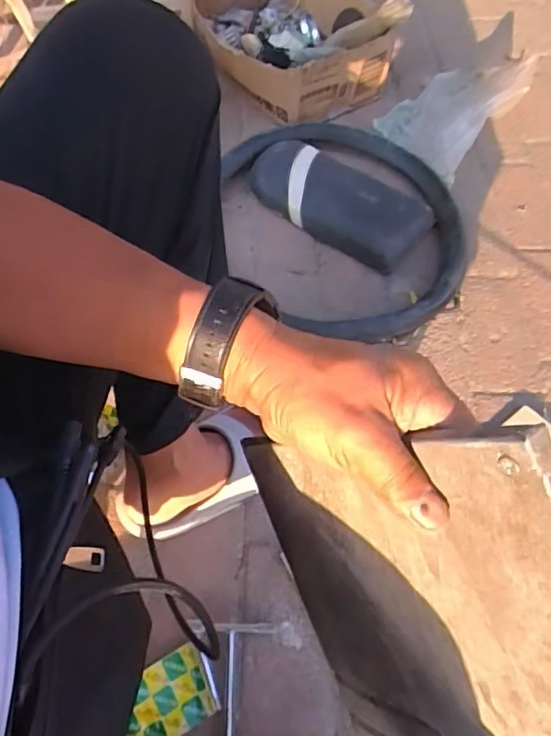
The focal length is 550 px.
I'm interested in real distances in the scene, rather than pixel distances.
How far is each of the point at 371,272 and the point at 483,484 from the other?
2.016 feet

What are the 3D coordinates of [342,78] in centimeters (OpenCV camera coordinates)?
(11.7, -50.5, 94.4)

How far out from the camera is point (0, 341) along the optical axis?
0.983ft

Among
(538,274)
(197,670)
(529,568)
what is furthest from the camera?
(538,274)

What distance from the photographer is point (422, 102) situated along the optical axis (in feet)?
3.225

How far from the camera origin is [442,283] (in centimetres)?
79.3

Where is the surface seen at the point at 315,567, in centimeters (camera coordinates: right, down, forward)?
(2.9, 14.8, 41.5)

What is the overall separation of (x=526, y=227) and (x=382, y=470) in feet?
2.549

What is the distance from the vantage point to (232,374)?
287 millimetres

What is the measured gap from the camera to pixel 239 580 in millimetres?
634

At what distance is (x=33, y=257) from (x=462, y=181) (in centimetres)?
82.8

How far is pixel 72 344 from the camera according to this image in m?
0.292

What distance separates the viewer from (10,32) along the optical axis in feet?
3.677

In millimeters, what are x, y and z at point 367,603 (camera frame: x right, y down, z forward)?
(60, 155, 371)

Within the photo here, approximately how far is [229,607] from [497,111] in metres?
0.895

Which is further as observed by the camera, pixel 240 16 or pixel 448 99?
pixel 240 16

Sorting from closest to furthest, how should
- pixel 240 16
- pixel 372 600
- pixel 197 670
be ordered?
pixel 372 600 → pixel 197 670 → pixel 240 16

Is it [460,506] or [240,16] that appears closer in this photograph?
[460,506]

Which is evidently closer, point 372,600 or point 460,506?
point 460,506

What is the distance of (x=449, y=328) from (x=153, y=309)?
0.606 meters

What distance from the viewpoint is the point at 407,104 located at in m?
0.991

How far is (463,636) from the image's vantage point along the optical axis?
0.306m

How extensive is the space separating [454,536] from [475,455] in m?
0.053
